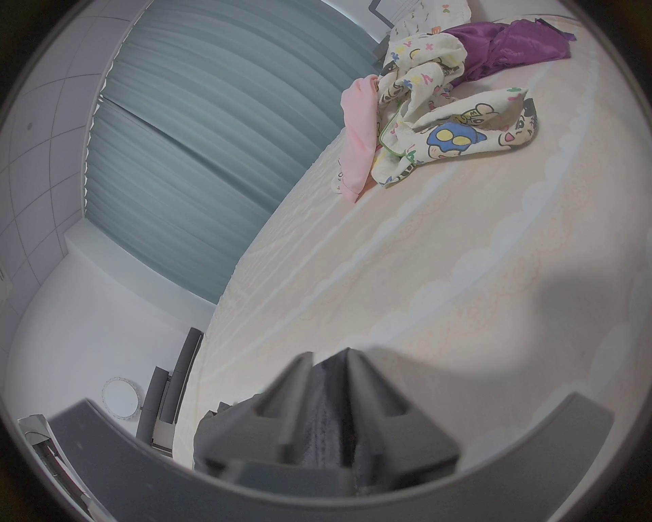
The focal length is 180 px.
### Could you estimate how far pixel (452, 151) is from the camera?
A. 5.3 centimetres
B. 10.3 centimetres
B

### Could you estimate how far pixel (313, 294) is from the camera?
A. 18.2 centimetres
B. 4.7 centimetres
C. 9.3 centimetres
A

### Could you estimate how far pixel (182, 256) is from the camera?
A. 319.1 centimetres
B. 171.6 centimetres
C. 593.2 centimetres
B

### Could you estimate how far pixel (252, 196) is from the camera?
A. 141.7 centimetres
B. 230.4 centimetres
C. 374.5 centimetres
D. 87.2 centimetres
A

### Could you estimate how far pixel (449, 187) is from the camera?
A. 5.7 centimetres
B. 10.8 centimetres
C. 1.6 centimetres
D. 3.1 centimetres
B

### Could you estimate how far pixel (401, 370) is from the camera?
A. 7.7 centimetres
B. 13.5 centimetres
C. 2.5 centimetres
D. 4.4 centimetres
A

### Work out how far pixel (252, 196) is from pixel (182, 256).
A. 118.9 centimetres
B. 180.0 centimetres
A

